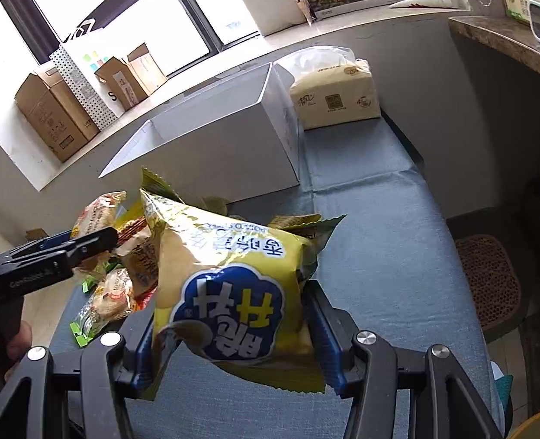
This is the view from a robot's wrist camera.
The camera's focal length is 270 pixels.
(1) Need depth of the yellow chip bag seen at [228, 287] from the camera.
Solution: I'd say 7.8cm.
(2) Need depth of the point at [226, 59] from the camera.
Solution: I'd say 62.9cm.
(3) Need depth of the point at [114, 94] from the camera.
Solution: I'd say 80.0cm.
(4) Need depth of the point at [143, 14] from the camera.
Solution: I'd say 78.0cm.
